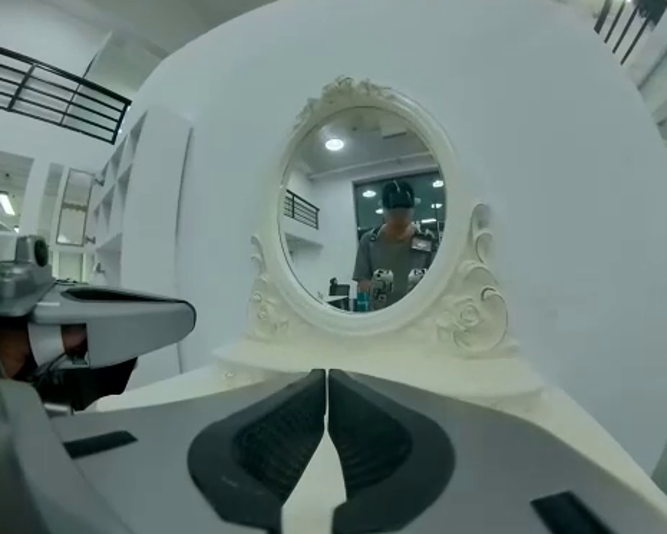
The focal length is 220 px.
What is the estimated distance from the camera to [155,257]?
0.771 metres

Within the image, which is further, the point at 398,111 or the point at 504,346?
the point at 398,111

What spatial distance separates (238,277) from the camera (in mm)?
682

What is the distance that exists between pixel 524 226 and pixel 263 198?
671 millimetres

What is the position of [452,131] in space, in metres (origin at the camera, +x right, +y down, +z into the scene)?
(0.286, -0.322, 0.430)

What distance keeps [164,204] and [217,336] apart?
0.651 m

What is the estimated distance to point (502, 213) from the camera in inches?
15.32

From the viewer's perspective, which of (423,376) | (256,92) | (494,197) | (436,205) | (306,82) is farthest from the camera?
(256,92)

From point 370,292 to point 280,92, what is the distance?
0.770 metres

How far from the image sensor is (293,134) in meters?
0.579

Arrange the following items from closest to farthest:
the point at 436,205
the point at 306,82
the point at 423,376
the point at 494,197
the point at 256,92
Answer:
the point at 423,376
the point at 494,197
the point at 436,205
the point at 306,82
the point at 256,92

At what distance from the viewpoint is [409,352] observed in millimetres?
443

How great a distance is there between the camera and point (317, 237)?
0.591 m

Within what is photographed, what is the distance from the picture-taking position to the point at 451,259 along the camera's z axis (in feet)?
1.350

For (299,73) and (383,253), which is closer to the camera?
(383,253)

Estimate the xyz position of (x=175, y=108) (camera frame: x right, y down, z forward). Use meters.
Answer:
(-1.070, -1.085, 1.064)

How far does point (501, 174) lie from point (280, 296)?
618 mm

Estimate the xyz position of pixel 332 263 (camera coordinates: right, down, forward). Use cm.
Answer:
(-0.4, -0.9, 57.0)

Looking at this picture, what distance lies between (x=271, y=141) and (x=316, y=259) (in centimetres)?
43.8

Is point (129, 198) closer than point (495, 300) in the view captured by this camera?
No

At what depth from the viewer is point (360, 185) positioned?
552mm

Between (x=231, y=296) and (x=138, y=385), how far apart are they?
59.7cm

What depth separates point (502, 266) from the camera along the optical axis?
1.255ft
